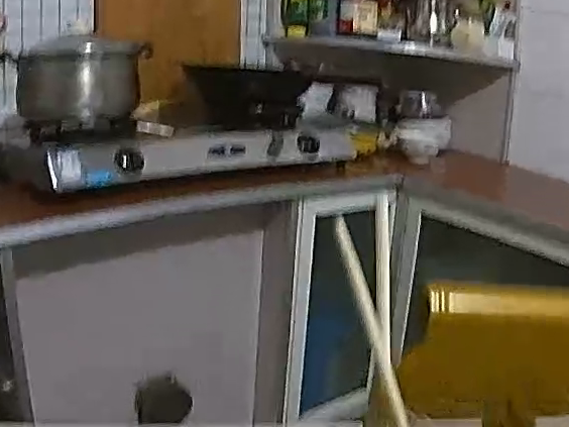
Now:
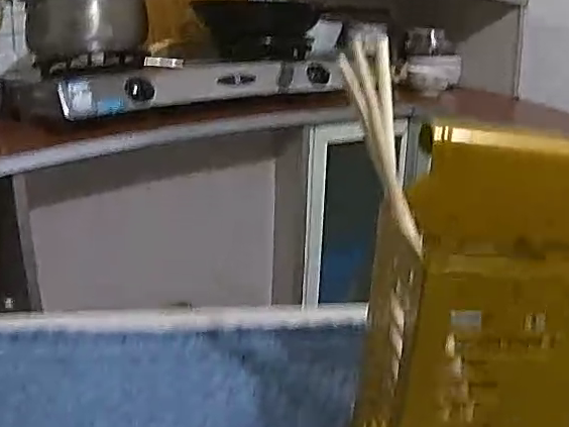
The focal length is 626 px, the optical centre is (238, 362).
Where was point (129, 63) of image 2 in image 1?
[120, 130]
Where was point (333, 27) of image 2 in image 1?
[324, 90]
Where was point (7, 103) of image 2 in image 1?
out of view
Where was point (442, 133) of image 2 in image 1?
[438, 302]
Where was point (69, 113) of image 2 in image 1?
[57, 185]
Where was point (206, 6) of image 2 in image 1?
[197, 71]
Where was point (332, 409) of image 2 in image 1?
out of view
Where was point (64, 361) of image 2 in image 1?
out of view
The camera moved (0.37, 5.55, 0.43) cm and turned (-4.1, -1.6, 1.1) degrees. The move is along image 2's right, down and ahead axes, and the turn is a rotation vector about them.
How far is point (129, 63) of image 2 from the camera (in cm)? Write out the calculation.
Match in image 1: (120, 130)
Lens distortion: too large to triangulate
Estimated depth ≈ 109.9 cm
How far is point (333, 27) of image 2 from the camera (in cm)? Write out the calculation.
Match in image 1: (324, 90)
Lens distortion: too large to triangulate
Estimated depth ≈ 161.4 cm
